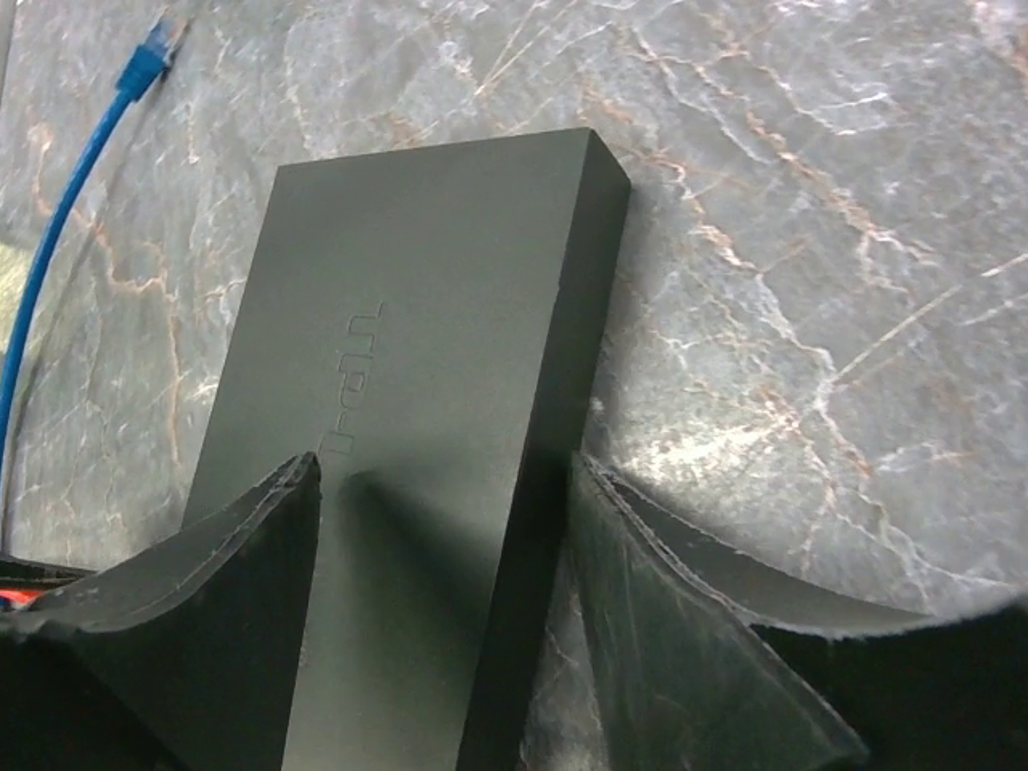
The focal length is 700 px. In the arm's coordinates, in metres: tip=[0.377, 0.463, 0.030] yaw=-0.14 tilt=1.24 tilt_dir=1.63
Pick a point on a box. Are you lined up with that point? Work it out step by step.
Box: at (445, 322)
Where the gripper would land if lowered straight down: (442, 467)
Offset right in the picture ~ 0.005 m
Offset up in the picture ~ 0.031 m
Picture right, in the arm's axes = (cos(yaw), sin(yaw)) = (cos(-0.14), sin(-0.14)) = (0.990, -0.140)
Picture up, in the arm's axes = (-sin(yaw), cos(yaw)) = (0.140, 0.990)
Move = offset right * picture right + offset up * picture up = 0.005 * (0.990, -0.140) + 0.031 * (0.140, 0.990) = (0.009, 0.030) m
New position = tip + move = (0.377, 0.463) + (0.009, 0.030) = (0.386, 0.493) m
Length of the move = sqrt(0.009**2 + 0.030**2) = 0.031 m
Lined up (within 0.02 m)? 0.031 >= 0.02, so no
